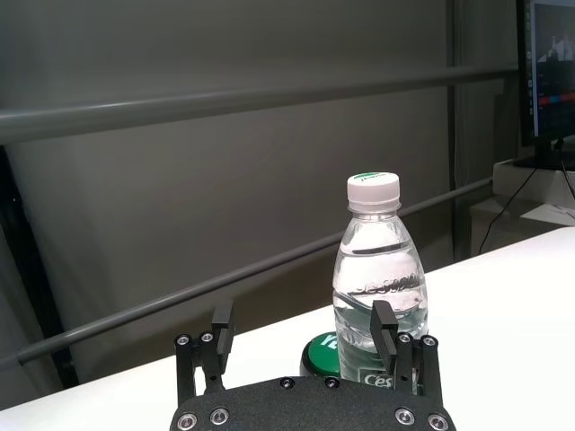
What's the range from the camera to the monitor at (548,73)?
86.0 cm.
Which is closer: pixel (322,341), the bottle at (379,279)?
The bottle at (379,279).
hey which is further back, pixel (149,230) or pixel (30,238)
Pixel (149,230).
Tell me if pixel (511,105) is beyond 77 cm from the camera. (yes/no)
Yes.
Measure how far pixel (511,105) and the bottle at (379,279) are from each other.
117.7 cm.
